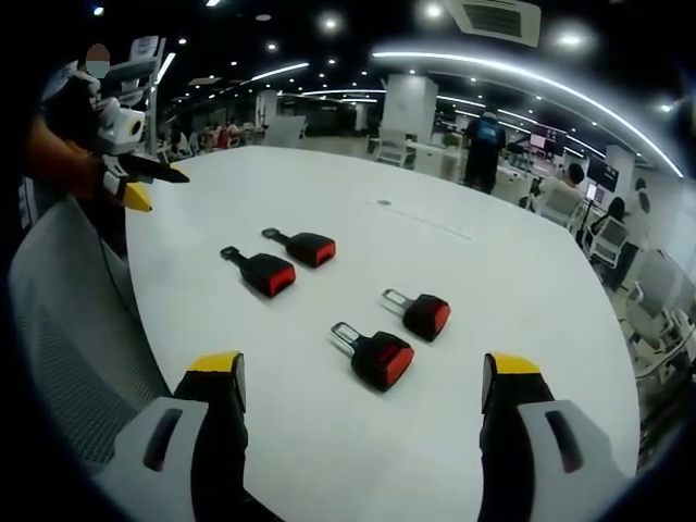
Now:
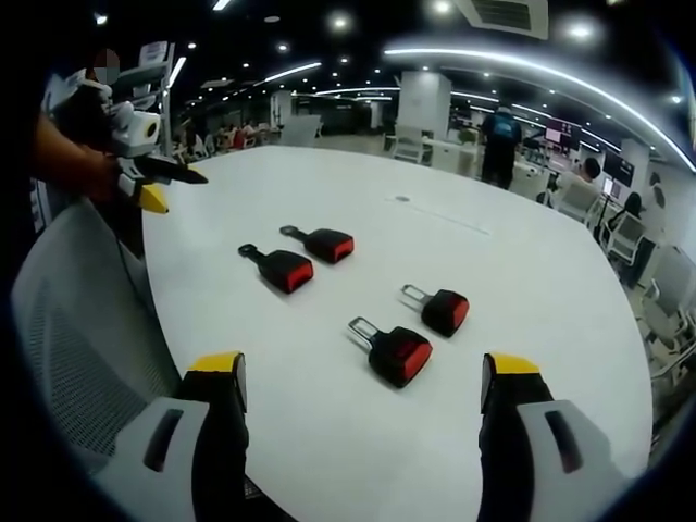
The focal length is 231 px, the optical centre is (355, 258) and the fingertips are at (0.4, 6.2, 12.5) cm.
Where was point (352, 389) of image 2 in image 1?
[336, 394]
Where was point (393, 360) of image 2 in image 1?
[376, 365]
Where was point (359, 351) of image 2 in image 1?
[342, 356]
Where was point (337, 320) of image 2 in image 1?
[319, 324]
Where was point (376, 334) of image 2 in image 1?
[358, 338]
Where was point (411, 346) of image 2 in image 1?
[393, 350]
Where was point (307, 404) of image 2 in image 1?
[292, 407]
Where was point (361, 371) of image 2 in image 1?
[344, 375]
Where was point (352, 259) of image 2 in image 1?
[334, 263]
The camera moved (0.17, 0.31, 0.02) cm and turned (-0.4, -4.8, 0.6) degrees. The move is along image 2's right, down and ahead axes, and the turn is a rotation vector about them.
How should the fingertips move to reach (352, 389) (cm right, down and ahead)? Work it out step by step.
Match in image 1: (336, 394)
Lens distortion: too large to triangulate
Depth ~ 18.2 cm
Right of the camera ~ -0.2 cm
Down from the camera ~ 11.7 cm
Offset = (right, down, depth) - fingertips = (-0.2, 11.7, 18.2) - (0.4, 6.2, 12.5) = (-0.6, 5.5, 5.7) cm
Is that point where the fingertips would close? no
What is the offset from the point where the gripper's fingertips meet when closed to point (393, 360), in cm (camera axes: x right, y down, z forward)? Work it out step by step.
Match in image 1: (376, 365)
Lens distortion: small
Corrected for the turn = (376, 365) rotated by (0.4, 4.8, -0.6) degrees = (397, 364)
Disparity in x = 397 - 393 = 4 px, too small to triangulate
Depth ~ 18.6 cm
Right of the camera ~ 3.4 cm
Down from the camera ~ 8.9 cm
Offset = (right, down, depth) - fingertips = (3.4, 8.9, 18.6) - (0.4, 6.2, 12.5) = (3.0, 2.7, 6.1) cm
Is that point where the fingertips would close? no
